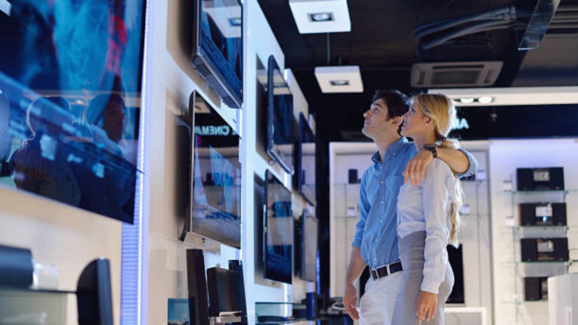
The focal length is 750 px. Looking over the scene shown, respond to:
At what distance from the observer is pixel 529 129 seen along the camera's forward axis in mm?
8031

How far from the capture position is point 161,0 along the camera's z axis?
278cm

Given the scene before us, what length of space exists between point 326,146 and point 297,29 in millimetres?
1596

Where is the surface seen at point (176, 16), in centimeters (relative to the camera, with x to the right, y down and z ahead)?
(-45, -59, 299)

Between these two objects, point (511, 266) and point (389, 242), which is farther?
point (511, 266)

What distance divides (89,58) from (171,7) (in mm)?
984

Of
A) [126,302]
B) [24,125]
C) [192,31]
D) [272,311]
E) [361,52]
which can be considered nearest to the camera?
[24,125]

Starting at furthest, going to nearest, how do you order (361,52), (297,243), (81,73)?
(361,52) > (297,243) > (81,73)

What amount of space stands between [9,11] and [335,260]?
7.15 m

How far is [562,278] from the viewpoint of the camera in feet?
18.8

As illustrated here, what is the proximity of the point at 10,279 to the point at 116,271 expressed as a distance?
1.08m

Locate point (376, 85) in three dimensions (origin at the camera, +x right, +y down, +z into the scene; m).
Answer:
(0.94, -0.82, 7.98)

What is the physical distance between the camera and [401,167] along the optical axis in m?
3.01

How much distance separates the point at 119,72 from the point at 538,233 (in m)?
6.78

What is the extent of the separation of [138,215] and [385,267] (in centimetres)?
93

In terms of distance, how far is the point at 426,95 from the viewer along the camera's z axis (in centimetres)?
281

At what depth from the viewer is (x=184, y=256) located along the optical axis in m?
3.03

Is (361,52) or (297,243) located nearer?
(297,243)

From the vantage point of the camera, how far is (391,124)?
335 centimetres

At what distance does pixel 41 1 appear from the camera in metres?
1.71

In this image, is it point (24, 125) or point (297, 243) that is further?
point (297, 243)

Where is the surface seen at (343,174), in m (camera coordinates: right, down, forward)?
(0.64, 0.14, 8.77)

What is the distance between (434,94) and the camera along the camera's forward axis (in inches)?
111
